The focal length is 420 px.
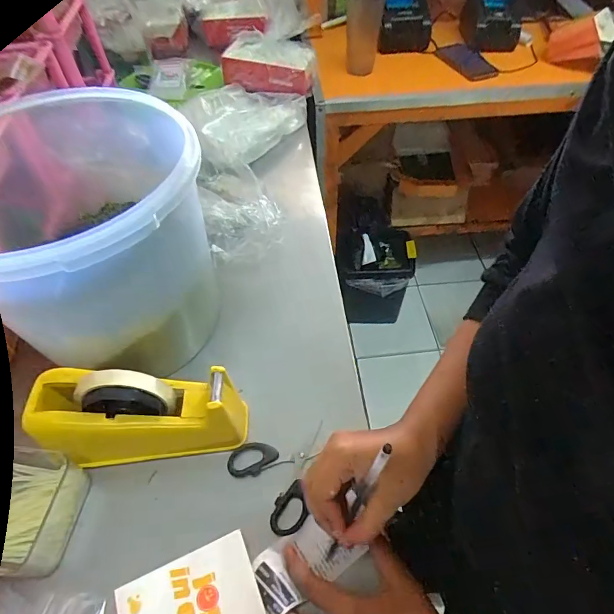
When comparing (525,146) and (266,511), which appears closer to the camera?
(266,511)

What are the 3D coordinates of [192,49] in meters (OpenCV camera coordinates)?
(-0.325, -0.730, 1.176)

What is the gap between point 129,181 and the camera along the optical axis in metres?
0.629

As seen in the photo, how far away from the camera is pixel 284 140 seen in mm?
803

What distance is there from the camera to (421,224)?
143.2 centimetres

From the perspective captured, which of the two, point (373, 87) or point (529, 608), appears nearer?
point (529, 608)

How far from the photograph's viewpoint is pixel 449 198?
55.22 inches

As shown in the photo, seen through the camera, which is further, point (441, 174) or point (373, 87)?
point (441, 174)

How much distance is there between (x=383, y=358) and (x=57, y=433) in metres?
1.228

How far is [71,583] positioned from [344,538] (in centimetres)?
25.1

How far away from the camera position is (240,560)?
13.73 inches

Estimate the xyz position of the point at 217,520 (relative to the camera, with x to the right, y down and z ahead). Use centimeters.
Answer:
(-8.7, 20.8, 40.4)

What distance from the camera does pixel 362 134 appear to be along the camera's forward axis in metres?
0.987

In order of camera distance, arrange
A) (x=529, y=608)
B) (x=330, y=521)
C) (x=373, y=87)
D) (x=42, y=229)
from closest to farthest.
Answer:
(x=529, y=608), (x=330, y=521), (x=42, y=229), (x=373, y=87)

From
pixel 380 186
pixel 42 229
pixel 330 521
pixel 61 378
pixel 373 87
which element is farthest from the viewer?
pixel 380 186

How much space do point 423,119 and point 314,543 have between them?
0.909 metres

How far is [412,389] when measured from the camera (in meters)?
1.520

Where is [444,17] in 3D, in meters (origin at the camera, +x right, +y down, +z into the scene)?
(0.369, -0.775, 1.112)

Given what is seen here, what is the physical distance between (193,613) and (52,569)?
0.513ft

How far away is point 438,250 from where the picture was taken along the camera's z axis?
1555 millimetres

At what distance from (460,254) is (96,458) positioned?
1.480 meters

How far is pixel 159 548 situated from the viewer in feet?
1.284

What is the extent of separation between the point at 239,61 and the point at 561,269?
88.6 centimetres
